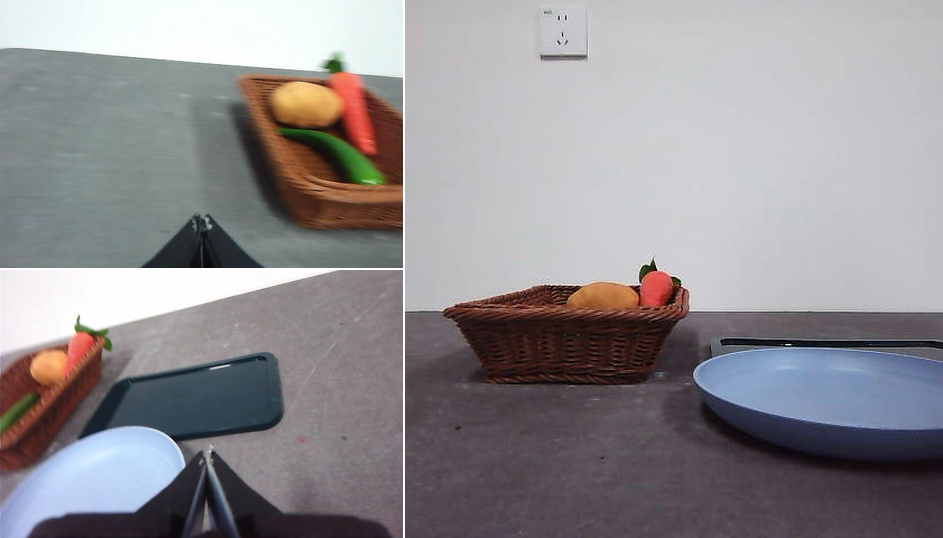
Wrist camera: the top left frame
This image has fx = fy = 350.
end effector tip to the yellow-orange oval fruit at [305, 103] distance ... 36 cm.
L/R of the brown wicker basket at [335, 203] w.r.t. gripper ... Right.
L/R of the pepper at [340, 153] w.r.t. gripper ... Right.
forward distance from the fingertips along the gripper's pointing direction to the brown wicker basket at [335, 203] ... 13 cm.
